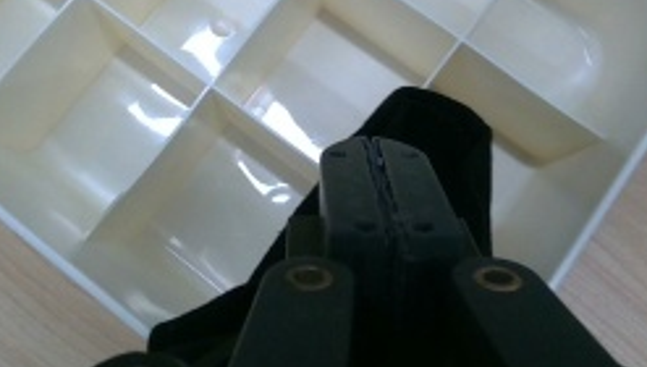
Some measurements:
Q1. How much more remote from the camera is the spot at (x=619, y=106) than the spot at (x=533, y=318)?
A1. about 13.9 cm

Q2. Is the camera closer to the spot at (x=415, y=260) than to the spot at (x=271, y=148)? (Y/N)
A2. Y

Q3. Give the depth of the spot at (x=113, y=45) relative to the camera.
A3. about 22.7 cm

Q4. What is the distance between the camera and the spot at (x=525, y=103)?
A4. about 19.8 cm

